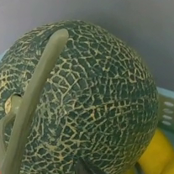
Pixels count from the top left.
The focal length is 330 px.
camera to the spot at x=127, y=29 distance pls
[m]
~0.286 meters.
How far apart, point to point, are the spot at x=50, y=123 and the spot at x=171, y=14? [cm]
~13.0 centimeters.
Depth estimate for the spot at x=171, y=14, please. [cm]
~26.1 centimeters.
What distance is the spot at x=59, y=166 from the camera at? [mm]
~195 millimeters.
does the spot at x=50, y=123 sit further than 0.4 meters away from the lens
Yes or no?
No.
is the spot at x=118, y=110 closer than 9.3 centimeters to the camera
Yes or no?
No.
